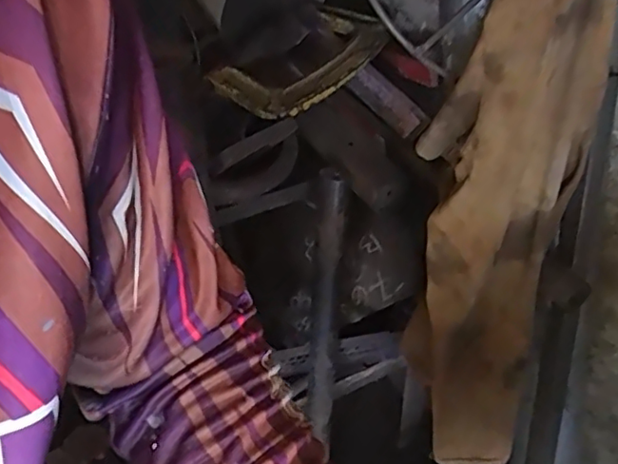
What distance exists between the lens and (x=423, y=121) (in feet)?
2.389

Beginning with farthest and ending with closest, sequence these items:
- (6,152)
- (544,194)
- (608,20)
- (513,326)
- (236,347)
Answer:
(513,326)
(544,194)
(608,20)
(236,347)
(6,152)

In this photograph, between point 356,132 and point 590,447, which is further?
point 590,447

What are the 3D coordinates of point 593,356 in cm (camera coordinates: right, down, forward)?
(36.6, 16.0, 77.2)

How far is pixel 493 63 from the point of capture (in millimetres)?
447

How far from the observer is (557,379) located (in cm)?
67.4

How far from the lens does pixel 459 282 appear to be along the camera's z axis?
55.9cm

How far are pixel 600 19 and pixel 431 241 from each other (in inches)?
8.85

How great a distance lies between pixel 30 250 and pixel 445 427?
2.102 feet

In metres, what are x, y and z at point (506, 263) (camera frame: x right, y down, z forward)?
(0.176, 0.028, 0.536)

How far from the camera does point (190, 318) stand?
29.6 centimetres

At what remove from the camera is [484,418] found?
692mm

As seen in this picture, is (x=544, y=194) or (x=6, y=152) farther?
(x=544, y=194)

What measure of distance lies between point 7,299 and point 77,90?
73mm

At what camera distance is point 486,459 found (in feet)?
2.372

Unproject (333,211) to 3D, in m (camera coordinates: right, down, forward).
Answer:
(0.028, -0.024, 0.696)

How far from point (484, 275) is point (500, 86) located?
0.599 feet

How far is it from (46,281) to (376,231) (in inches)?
28.96

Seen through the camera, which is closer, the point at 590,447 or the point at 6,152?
the point at 6,152

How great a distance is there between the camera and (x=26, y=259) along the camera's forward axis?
198 mm

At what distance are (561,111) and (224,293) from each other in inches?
12.04

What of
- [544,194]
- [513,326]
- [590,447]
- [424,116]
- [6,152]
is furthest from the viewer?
[590,447]

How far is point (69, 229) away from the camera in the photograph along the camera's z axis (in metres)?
0.207
